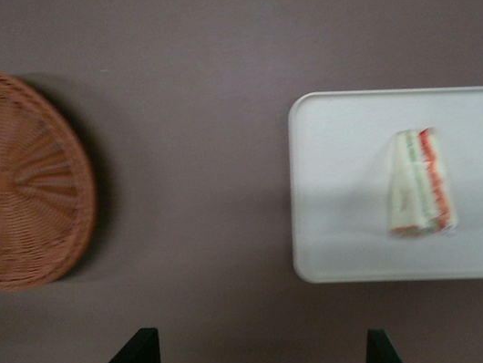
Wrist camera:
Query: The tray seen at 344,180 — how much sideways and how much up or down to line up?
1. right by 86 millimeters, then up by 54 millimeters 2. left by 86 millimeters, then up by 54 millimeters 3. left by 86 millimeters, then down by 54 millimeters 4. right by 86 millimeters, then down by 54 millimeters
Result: 1
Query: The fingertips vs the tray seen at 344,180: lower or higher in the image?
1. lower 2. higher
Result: 1
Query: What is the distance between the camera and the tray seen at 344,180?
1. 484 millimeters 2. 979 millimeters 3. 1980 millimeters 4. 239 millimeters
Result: 1
